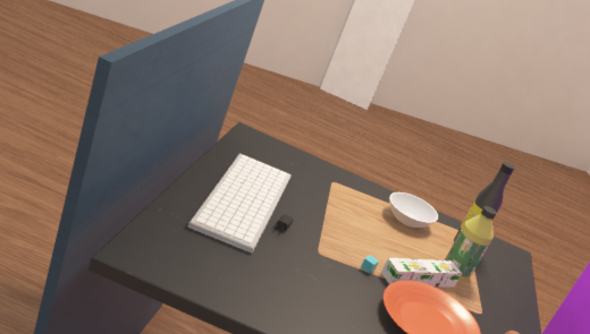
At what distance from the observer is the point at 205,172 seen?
60.00 inches

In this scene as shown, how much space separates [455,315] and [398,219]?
1.105 feet

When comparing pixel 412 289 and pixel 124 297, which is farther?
pixel 124 297

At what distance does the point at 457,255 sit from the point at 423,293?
0.153 meters

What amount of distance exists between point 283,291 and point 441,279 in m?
0.379

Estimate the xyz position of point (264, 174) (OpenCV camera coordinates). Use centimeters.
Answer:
(-6.7, 1.8, 157.3)

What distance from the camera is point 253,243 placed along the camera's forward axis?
1315 millimetres

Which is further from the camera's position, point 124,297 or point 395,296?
point 124,297

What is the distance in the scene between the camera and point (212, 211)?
53.80 inches

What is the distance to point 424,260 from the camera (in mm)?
1431

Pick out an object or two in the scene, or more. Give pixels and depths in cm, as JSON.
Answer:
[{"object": "keyboard", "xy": [241, 203], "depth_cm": 143.2}, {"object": "bowl", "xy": [412, 210], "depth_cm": 169.4}, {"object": "box", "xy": [421, 272], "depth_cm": 138.7}, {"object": "plate", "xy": [431, 316], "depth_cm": 132.2}]

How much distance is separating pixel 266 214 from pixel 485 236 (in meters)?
0.464

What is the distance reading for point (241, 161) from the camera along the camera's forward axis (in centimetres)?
159.1

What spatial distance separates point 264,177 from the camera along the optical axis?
5.128 feet

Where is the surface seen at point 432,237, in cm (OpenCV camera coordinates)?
(32.9, 16.8, 162.9)

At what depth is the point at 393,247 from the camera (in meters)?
1.518

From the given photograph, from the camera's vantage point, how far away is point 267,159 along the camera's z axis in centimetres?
168.8
